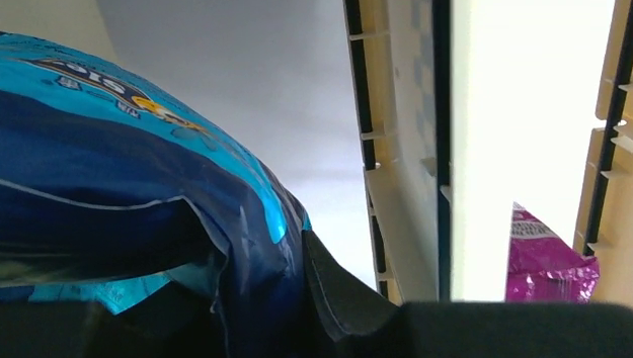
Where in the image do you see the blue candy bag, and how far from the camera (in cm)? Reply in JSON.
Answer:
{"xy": [48, 175], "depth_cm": 7.3}

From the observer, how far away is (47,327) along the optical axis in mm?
32

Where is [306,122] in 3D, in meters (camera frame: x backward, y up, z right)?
(-0.501, 0.064, -0.013)

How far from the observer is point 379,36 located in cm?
31.4

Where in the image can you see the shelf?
(411, 135)

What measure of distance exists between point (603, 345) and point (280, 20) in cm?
38.9

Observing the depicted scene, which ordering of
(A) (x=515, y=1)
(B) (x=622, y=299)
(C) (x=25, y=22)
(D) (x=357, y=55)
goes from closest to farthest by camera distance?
(A) (x=515, y=1), (C) (x=25, y=22), (D) (x=357, y=55), (B) (x=622, y=299)

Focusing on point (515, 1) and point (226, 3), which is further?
point (226, 3)

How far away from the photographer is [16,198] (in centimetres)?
7.0

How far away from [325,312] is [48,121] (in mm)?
64

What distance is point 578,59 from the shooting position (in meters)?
0.475

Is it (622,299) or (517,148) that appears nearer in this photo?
(517,148)

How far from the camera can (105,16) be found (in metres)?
0.359

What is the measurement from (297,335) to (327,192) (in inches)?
20.62

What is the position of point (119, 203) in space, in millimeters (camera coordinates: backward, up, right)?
(-79, -5, -37)

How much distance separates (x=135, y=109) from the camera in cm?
10.0

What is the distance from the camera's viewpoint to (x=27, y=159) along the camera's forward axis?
0.072 m

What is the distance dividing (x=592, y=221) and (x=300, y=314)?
1.371ft

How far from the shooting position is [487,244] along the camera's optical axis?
0.140 meters
